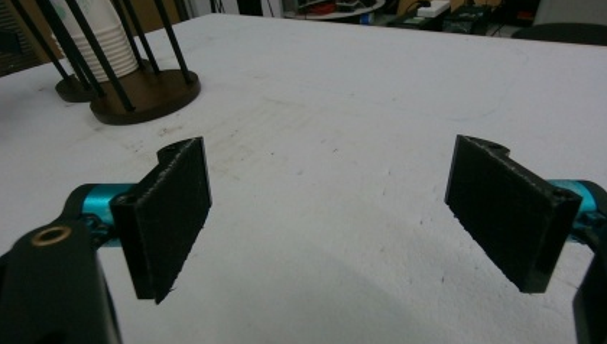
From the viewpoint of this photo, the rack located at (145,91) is 32 centimeters away.
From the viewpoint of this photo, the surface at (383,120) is 24 centimeters away.
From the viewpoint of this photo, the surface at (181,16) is 184 centimeters away.
